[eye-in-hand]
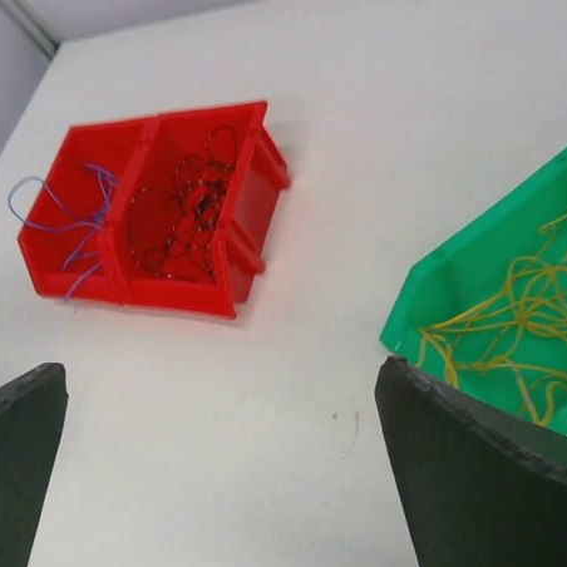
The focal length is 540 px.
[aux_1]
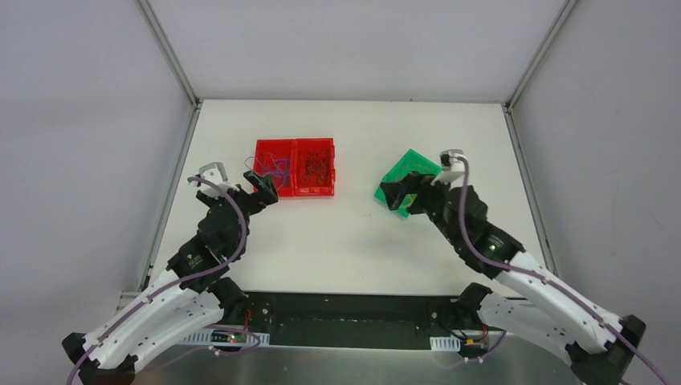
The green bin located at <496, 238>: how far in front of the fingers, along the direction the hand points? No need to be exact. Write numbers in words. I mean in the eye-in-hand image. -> sixteen centimetres
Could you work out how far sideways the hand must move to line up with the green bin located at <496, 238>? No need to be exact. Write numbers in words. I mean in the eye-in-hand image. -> right: seventeen centimetres
